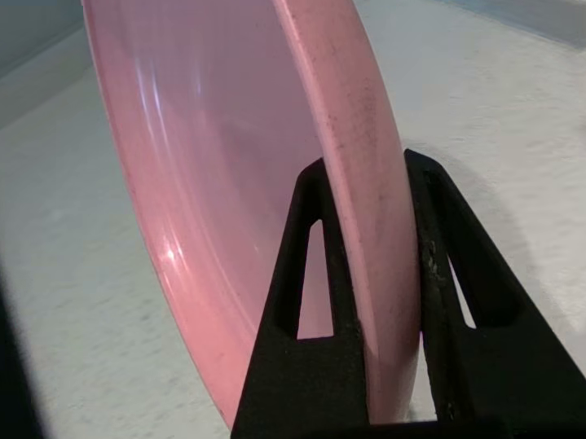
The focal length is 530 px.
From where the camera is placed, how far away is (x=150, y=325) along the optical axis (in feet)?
1.184

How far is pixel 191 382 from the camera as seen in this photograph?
12.49 inches

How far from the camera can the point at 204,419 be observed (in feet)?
0.976

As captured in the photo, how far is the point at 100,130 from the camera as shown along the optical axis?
1.835 feet

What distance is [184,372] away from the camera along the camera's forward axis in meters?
0.323

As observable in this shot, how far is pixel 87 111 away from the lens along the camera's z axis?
59.6 centimetres
